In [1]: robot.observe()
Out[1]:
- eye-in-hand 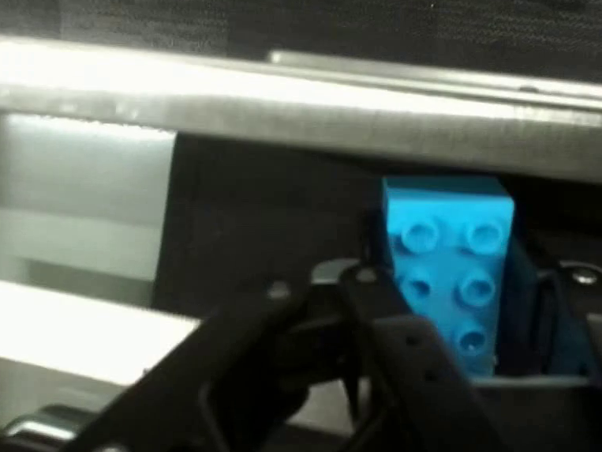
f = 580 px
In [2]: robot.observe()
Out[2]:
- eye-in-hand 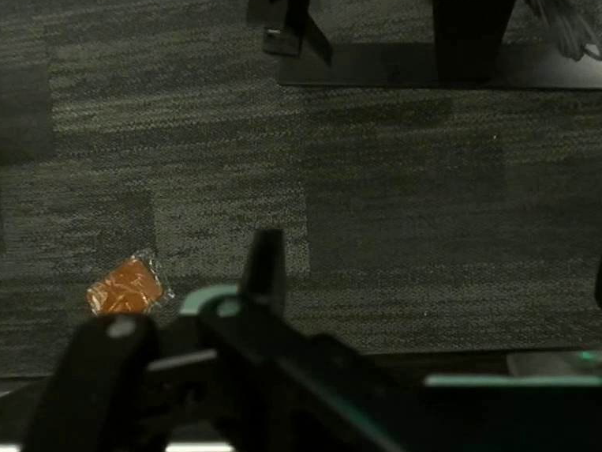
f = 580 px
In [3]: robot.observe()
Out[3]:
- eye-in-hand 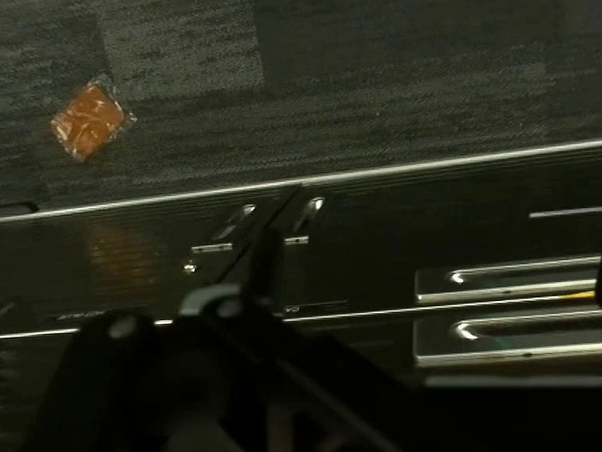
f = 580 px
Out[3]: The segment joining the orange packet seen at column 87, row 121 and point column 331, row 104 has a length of four hundred fifty-seven millimetres.
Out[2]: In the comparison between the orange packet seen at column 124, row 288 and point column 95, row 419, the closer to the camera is point column 95, row 419.
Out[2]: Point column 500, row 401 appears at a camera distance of ninety millimetres.
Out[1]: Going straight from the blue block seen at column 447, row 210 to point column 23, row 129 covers one hundred seventy-five millimetres.
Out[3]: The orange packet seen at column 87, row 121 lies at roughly one thousand ninety-nine millimetres from the camera.
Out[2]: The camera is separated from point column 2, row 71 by one thousand one hundred forty-three millimetres.
